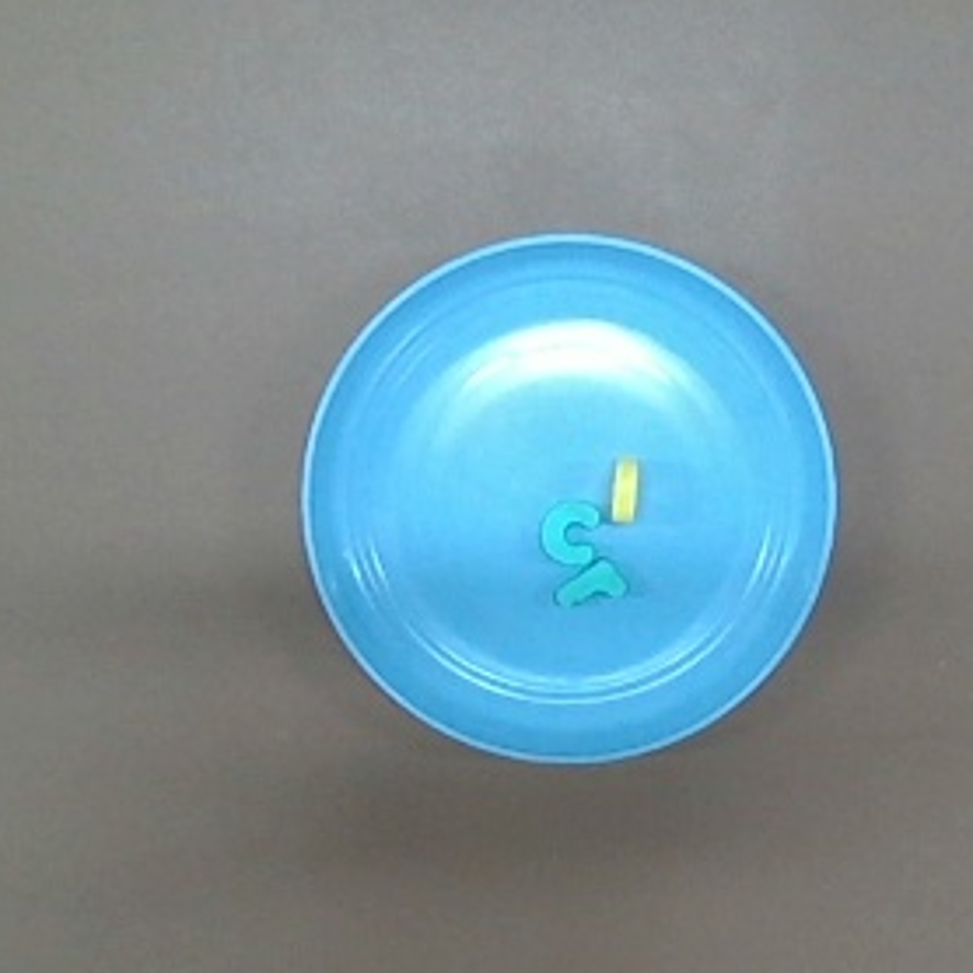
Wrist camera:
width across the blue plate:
0.199 m
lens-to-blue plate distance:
0.525 m
